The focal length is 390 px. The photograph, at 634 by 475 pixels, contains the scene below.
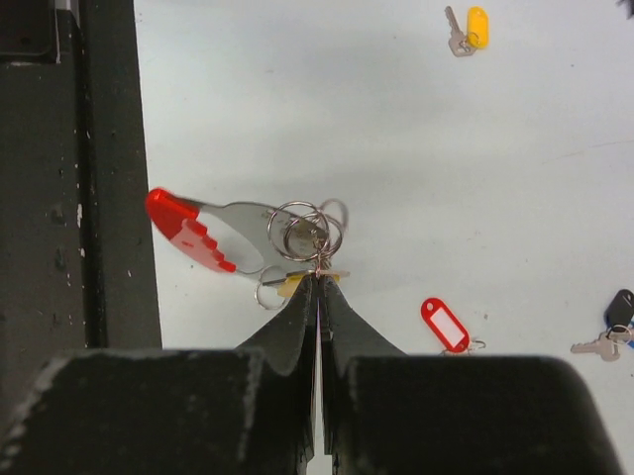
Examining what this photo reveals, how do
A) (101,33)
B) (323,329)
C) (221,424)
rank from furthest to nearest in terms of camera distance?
(101,33)
(323,329)
(221,424)

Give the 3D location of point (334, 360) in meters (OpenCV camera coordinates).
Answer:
(0.002, 0.023, 0.073)

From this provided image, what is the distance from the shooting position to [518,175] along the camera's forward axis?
0.354 metres

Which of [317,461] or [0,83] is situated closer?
[317,461]

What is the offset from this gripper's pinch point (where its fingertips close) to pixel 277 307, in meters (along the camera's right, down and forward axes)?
(-0.030, 0.030, 0.124)

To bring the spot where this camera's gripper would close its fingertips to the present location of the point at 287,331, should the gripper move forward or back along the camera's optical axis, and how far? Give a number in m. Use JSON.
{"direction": "back", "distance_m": 0.059}

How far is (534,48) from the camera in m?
0.390

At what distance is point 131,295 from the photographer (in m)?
0.256

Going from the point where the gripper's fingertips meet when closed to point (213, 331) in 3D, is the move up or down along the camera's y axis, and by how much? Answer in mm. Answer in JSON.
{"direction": "down", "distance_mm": 44}

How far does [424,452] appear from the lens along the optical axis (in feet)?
0.097

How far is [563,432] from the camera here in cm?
3.0

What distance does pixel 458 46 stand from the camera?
36.2 centimetres

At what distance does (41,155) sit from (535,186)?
1.298 feet

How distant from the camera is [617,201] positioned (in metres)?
0.382

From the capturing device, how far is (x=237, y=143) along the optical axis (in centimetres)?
28.8

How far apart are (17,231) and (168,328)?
110 mm

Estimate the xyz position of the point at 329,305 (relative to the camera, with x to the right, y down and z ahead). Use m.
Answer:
(0.002, 0.018, 0.109)

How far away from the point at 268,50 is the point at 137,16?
3.92 inches

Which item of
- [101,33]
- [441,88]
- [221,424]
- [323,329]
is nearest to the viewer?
[221,424]

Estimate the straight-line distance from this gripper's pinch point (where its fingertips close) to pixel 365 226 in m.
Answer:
0.160

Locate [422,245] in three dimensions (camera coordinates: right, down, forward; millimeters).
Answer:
(81, 4, 314)

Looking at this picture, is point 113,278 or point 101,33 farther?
point 101,33

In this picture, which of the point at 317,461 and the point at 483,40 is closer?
the point at 317,461

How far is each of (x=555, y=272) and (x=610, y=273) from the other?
66 millimetres

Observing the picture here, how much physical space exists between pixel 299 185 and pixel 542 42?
1.019 feet

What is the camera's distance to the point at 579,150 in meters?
0.380
